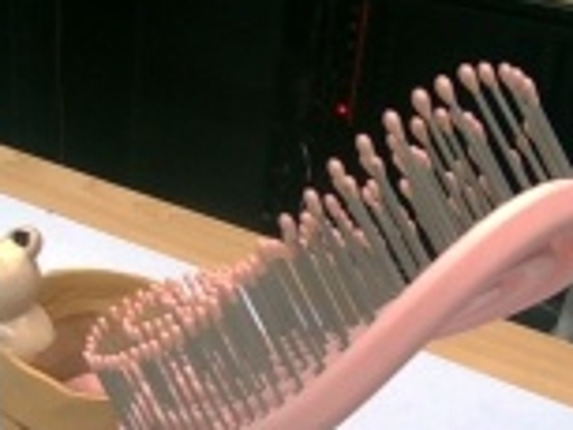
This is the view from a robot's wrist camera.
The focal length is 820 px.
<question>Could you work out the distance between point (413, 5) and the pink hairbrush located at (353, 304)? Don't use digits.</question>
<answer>thirty-nine inches</answer>
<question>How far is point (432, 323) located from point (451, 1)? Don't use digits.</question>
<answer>thirty-nine inches</answer>
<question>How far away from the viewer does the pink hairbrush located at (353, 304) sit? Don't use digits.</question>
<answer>five inches</answer>
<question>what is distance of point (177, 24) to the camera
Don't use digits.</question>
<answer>sixty-four inches</answer>
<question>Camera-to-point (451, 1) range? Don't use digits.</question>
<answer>forty-one inches</answer>
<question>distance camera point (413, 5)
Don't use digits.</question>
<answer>forty-two inches</answer>
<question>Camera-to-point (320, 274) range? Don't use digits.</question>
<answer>five inches</answer>
